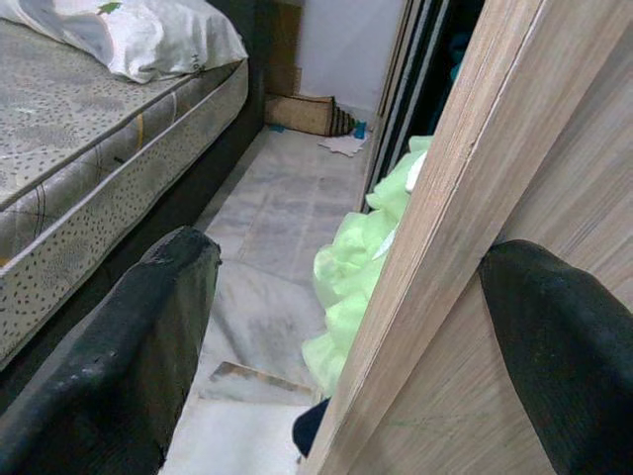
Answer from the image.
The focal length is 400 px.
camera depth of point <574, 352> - 0.066 metres.
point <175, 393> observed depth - 0.074 metres.
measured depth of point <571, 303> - 0.069 metres.
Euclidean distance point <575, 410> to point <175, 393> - 0.068 metres.
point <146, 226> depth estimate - 0.936 metres.
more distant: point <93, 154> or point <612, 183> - Point <93, 154>.
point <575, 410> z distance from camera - 0.065 metres.
